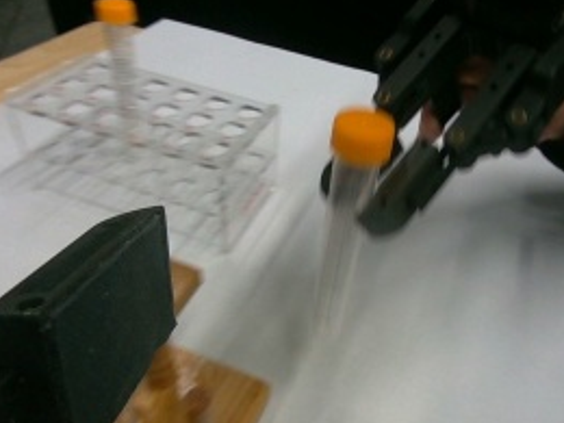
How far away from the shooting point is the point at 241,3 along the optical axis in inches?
46.14

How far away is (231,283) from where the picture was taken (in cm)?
30.0

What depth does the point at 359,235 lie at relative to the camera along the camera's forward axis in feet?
0.608

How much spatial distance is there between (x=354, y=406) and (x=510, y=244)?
0.593 ft

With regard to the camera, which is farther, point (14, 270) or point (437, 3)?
point (14, 270)

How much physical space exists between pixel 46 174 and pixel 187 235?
124 mm

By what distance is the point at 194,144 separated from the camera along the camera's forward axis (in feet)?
0.957

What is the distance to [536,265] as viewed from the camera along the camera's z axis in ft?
1.052

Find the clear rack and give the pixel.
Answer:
(144, 133)

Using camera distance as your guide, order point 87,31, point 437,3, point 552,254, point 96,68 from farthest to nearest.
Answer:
point 87,31 → point 96,68 → point 552,254 → point 437,3

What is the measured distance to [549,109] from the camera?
6.32 inches

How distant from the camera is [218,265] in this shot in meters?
0.311

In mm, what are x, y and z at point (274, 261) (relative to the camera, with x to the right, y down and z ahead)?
(-4, 33, 315)

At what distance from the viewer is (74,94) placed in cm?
32.6

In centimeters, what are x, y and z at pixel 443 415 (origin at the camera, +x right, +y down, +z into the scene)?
(8.5, 10.7, 23.8)

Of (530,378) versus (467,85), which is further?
(530,378)

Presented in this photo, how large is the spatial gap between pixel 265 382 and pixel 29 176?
0.248m

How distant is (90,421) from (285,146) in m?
0.359
